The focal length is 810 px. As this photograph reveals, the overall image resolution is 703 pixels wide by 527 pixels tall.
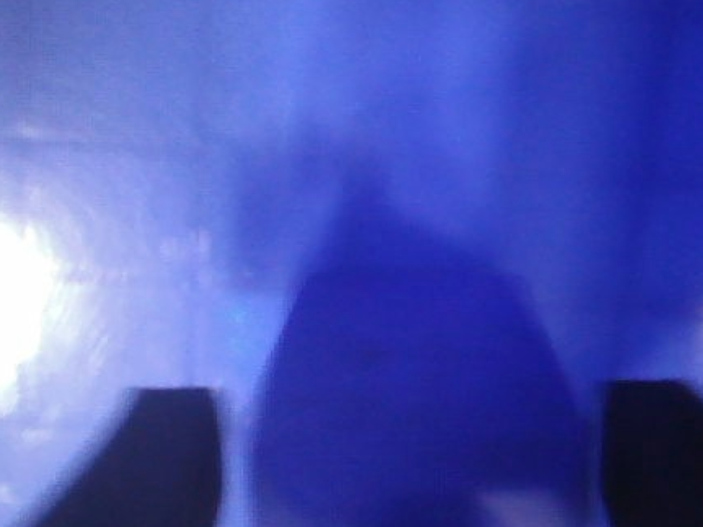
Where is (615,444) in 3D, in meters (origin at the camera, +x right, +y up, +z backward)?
(0.032, -0.022, -0.098)

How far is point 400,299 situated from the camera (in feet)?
0.45

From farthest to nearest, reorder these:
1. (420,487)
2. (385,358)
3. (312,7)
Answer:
(312,7), (385,358), (420,487)

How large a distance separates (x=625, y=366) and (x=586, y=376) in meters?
0.01

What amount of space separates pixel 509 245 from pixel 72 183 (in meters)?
0.08

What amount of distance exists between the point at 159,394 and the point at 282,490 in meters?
0.02

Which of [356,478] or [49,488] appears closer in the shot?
[356,478]

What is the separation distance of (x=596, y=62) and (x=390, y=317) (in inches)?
2.43

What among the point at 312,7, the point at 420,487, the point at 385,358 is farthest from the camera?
the point at 312,7

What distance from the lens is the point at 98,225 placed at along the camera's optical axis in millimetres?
152

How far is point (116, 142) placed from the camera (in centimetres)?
15.0

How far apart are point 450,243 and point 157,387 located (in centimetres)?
6.1

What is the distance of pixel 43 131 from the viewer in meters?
0.15

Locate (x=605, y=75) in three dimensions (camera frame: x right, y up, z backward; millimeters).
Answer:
(46, 34, -143)

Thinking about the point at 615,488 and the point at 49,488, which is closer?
the point at 615,488

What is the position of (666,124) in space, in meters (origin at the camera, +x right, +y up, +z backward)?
(0.058, 0.026, -0.146)

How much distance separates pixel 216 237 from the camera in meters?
0.15

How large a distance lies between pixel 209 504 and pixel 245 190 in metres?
0.07

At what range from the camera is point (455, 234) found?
150 millimetres

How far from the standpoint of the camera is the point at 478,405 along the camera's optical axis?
0.10m

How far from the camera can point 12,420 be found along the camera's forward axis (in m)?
0.16

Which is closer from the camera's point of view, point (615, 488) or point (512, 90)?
point (615, 488)

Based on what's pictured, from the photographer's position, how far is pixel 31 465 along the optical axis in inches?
6.79
